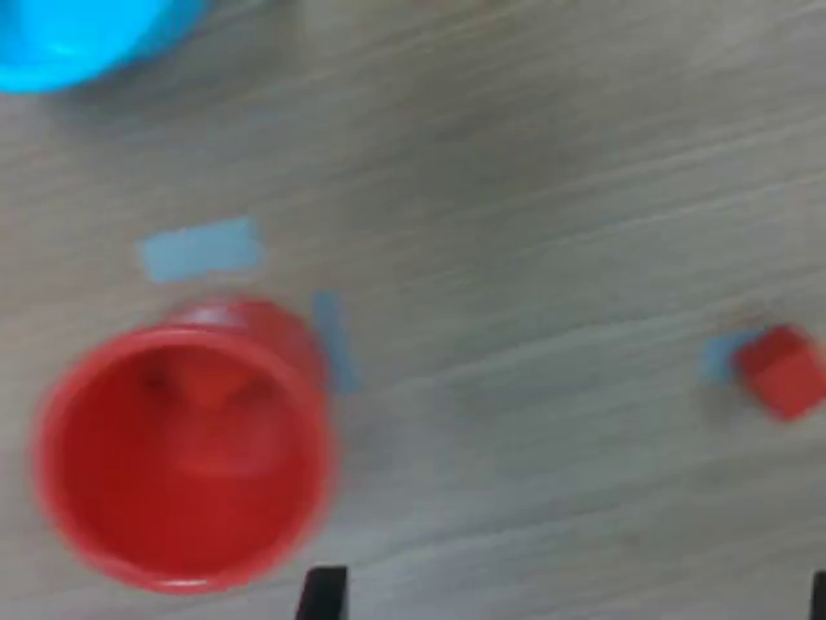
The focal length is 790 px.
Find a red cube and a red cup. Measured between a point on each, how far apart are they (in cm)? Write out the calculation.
Red cube: at (784, 370), depth ≈ 30.0 cm
Red cup: at (182, 446), depth ≈ 32.4 cm
Difference across the image ≈ 23.6 cm
Depth difference = 32.4 − 30.0 = 2.4 cm
Total distance = √(difference across the image² + depth difference²) = √(23.6² + 2.4²) = 23.7 cm
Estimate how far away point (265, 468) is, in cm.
32.5
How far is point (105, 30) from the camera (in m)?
0.278
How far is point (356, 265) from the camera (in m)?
0.310
